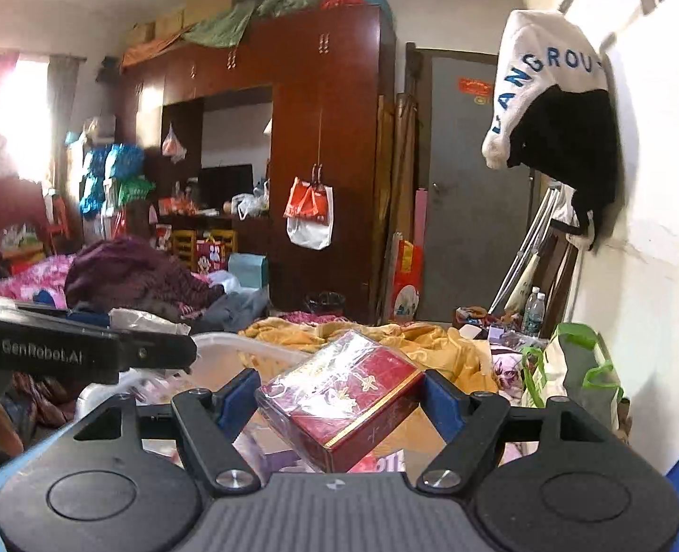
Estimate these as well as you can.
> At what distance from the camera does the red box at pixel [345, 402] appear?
0.109 metres.
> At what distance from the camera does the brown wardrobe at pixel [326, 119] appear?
2.232 metres.
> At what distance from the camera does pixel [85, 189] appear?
2.620 metres.
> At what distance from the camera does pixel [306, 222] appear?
2.392 metres.
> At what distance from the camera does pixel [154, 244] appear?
2.692 metres.
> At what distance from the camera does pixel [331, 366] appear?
0.123 metres.
